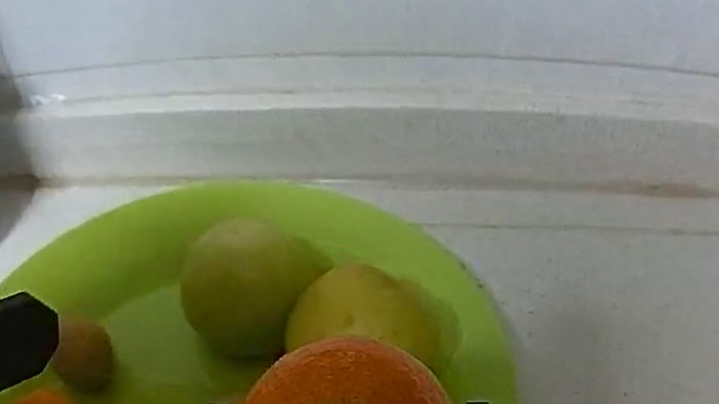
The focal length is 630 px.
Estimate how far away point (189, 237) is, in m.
0.272
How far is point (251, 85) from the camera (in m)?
0.298
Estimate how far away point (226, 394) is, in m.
0.226
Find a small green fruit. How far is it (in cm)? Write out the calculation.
Location: (247, 272)
Edge pixels: (209, 345), (276, 226)
Span in the image = √((276 - 209)² + (345 - 226)²) = 137 px
Real span ≈ 4.9 cm
Distance from the camera = focal length × real span / span in the image = 630 × 4.9 / 137 = 22.5 cm
